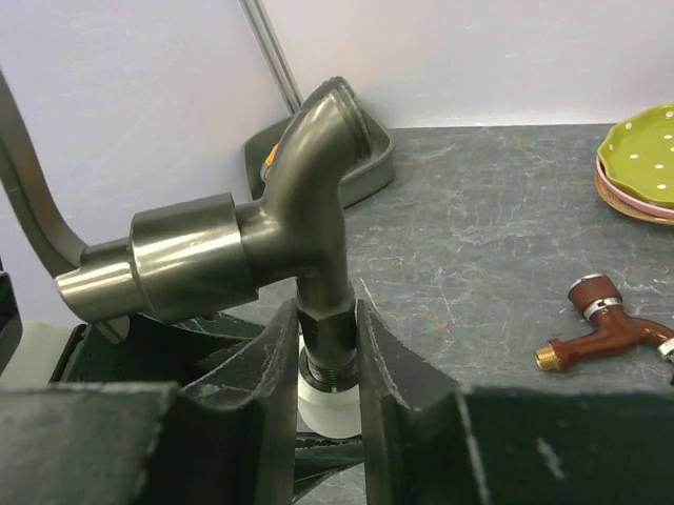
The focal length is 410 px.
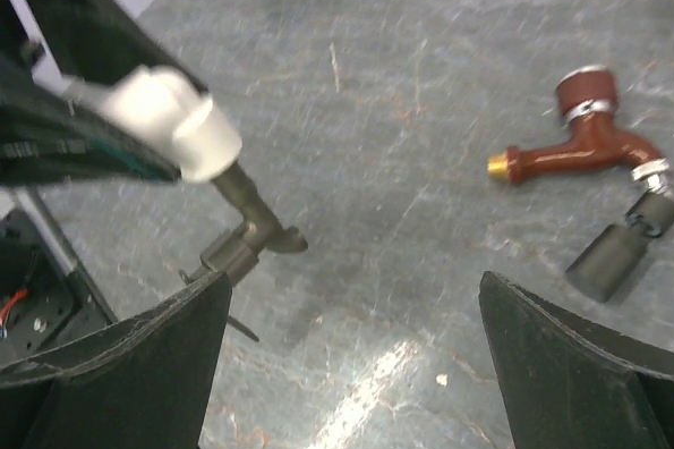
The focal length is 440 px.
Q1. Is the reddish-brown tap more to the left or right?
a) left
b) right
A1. b)

